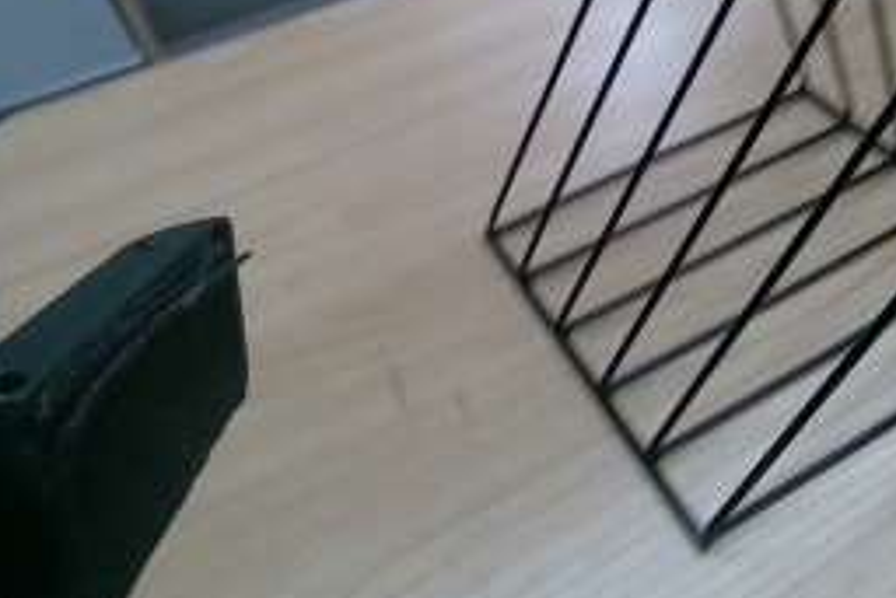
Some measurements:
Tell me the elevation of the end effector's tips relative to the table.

17.8 cm

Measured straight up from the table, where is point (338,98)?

0.0 cm

